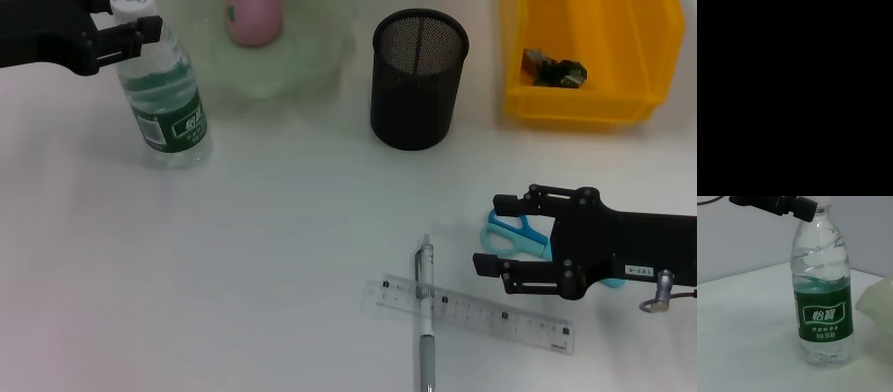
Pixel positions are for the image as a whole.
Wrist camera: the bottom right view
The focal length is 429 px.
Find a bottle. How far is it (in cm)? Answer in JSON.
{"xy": [824, 301], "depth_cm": 41.5}
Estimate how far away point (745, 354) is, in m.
0.520
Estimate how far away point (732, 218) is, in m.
0.867
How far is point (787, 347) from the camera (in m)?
0.526
